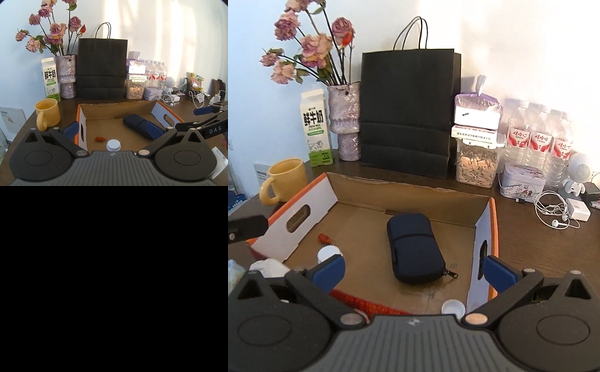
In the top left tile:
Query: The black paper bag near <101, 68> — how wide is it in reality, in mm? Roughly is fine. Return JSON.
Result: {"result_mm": 257}
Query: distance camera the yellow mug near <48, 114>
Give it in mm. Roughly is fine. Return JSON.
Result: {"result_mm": 317}
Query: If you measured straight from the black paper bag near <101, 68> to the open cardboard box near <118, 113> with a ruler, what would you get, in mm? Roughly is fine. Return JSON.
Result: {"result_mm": 247}
